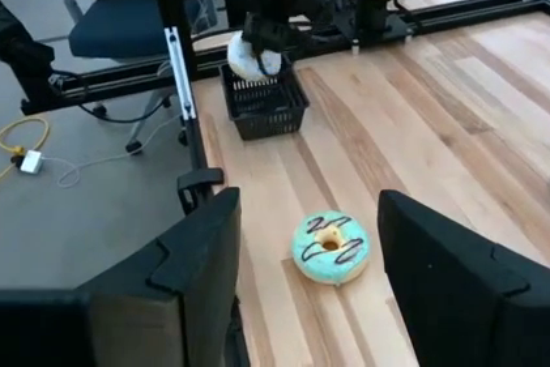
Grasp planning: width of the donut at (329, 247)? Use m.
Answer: Around 0.078 metres
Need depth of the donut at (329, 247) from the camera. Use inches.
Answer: Around 18.0 inches
